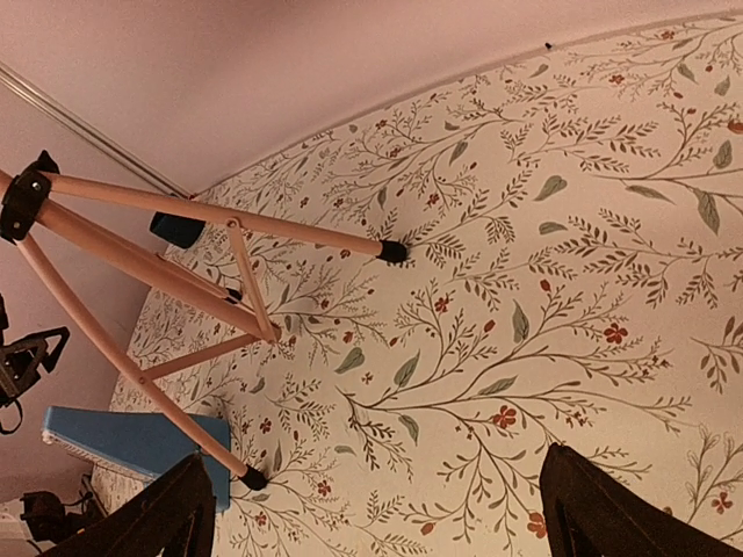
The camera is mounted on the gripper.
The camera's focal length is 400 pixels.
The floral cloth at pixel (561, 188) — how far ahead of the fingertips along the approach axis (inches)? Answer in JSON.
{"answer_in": 9.1}
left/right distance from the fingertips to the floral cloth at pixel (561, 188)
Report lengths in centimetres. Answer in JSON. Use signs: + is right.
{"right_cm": 15.2}
